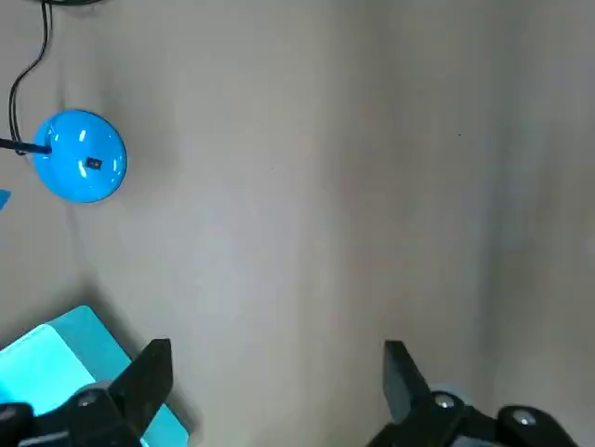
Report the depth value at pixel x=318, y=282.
60.4 cm
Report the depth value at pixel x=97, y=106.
55.3 cm
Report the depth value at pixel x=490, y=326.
62.1 cm
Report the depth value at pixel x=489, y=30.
54.0 cm
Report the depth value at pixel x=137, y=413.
11.2 cm
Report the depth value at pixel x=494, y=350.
62.9 cm
